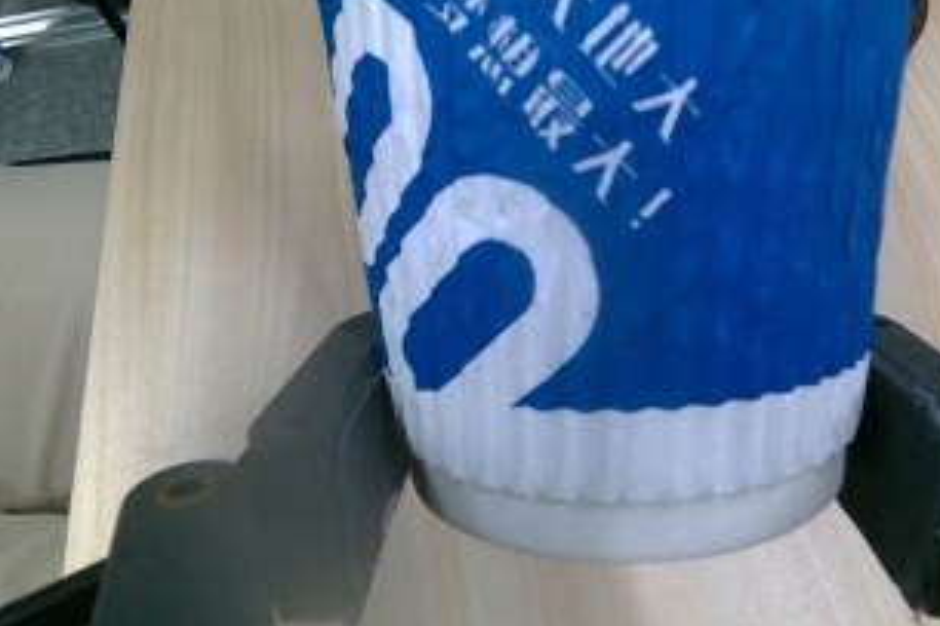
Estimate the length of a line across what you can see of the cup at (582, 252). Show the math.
Actual size ≈ 5.2 cm
Edges: (365, 252), (876, 252)
Apparent size = 876 - 365 = 511 px
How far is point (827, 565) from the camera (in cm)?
17.7
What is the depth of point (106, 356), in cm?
20.8
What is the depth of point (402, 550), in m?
0.181
